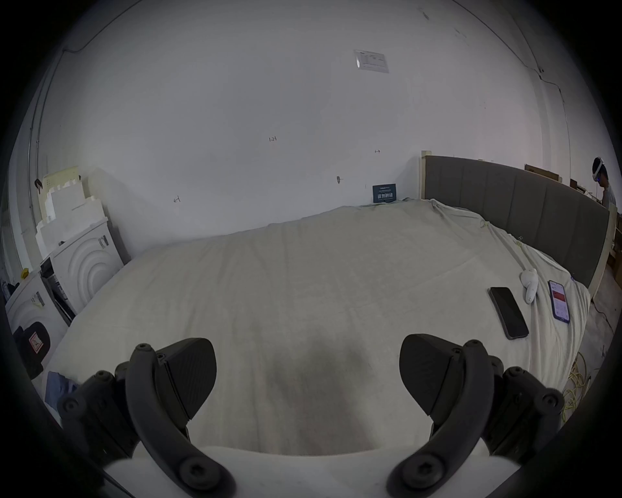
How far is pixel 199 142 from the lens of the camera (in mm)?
788

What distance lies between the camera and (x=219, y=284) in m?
0.509

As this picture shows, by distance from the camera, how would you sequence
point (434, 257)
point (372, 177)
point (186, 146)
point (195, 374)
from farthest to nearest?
point (372, 177)
point (186, 146)
point (434, 257)
point (195, 374)

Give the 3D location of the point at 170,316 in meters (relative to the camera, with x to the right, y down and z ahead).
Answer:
(-0.388, 0.184, 0.389)

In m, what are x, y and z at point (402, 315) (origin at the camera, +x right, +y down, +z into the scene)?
(0.190, 0.138, 0.338)

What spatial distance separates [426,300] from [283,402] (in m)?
0.355

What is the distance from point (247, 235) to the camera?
875 millimetres

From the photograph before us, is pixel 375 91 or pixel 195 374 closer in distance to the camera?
pixel 195 374

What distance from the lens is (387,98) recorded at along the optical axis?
0.834m

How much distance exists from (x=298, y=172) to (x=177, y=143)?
0.747m

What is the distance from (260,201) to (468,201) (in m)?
1.122

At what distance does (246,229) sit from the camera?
1.053 m

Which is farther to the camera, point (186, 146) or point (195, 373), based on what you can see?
point (186, 146)

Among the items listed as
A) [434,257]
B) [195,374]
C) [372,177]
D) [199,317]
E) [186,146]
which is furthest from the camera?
[372,177]

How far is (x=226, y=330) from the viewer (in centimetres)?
35.5

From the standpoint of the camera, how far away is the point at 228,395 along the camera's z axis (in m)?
0.225

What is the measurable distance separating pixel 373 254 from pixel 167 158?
1.193m

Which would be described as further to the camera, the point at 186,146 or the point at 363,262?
the point at 186,146

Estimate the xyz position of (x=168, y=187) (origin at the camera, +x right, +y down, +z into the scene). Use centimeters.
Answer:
(-85.6, -37.2, 85.0)

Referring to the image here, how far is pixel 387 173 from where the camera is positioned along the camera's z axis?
1.057 m

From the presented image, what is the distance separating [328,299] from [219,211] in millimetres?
872

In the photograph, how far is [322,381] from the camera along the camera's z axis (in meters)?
0.248

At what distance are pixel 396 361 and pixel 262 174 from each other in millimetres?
1005
